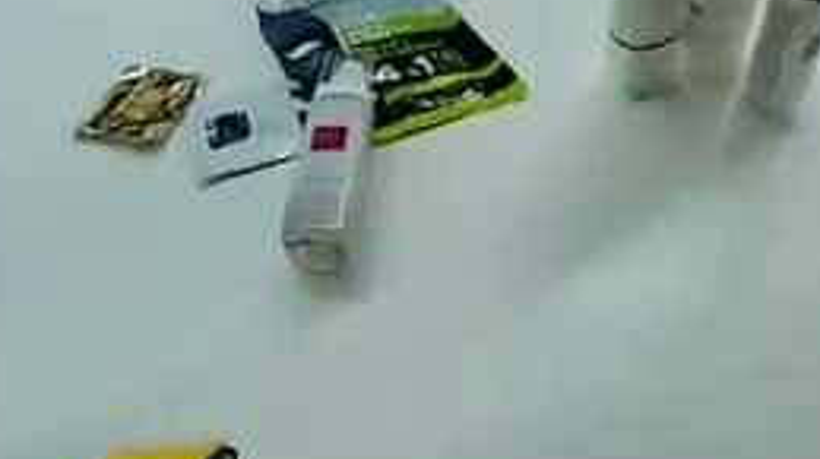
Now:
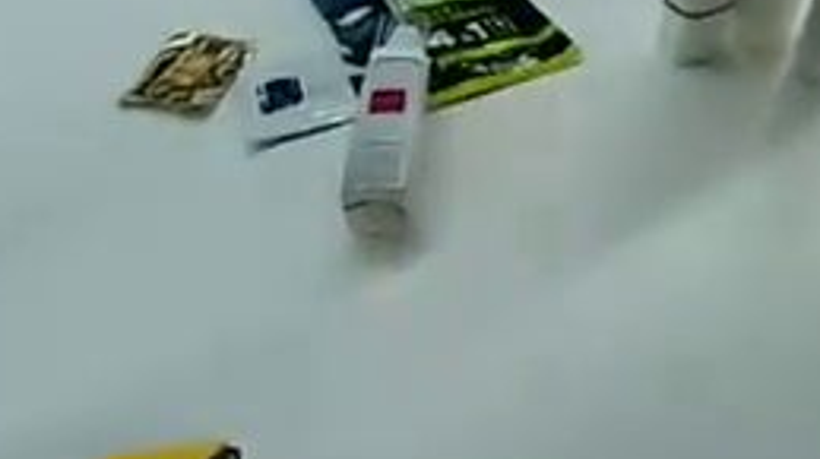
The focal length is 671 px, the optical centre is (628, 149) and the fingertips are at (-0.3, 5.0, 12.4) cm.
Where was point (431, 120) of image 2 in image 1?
[375, 156]
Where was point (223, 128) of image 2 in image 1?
[173, 162]
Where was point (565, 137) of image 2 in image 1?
[511, 171]
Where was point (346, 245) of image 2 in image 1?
[292, 281]
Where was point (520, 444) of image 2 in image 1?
out of view
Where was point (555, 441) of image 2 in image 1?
out of view
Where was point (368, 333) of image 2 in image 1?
[321, 366]
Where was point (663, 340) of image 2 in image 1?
[608, 374]
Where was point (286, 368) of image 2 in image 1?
[236, 401]
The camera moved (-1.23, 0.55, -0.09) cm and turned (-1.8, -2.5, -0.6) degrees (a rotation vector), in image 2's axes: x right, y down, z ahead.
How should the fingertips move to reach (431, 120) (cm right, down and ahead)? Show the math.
Match in image 1: (375, 156)
Lens distortion: too large to triangulate
Depth by eye ≈ 30.8 cm
Right of the camera ≈ -9.3 cm
Down from the camera ≈ -1.4 cm
From the fingertips = (right, down, depth) - fingertips = (-9.3, -1.4, 30.8) - (-0.3, 5.0, 12.4) = (-9.0, -6.4, 18.4) cm
If I closed now, would that point be between the fingertips? no
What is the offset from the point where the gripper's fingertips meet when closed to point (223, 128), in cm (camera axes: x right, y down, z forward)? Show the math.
Match in image 1: (173, 162)
Lens distortion: too large to triangulate
Depth by eye ≈ 28.2 cm
Right of the camera ≈ -19.6 cm
Down from the camera ≈ -1.0 cm
From the fingertips = (right, down, depth) - fingertips = (-19.6, -1.0, 28.2) - (-0.3, 5.0, 12.4) = (-19.3, -6.0, 15.8) cm
If I closed now, would that point be between the fingertips? no
